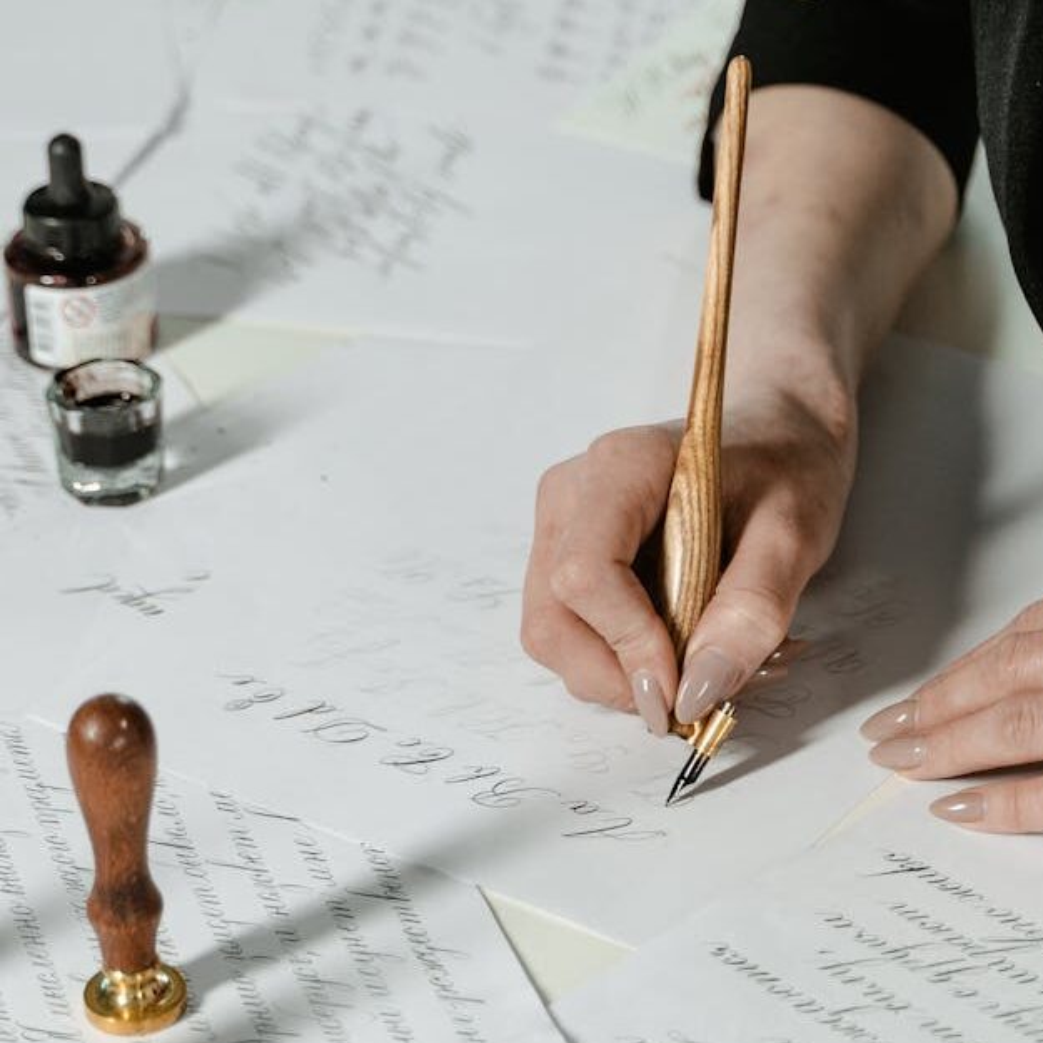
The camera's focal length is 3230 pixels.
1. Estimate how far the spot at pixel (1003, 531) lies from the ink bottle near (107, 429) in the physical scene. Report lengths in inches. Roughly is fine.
10
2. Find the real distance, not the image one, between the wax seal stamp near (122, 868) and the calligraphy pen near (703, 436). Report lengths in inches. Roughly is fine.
8
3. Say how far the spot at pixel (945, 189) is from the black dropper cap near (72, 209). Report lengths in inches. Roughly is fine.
11
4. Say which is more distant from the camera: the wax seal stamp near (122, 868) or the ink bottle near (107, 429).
ink bottle
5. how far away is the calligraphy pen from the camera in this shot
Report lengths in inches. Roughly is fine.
34
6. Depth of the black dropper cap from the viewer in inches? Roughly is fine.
38
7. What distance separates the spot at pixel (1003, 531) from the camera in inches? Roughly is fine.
38
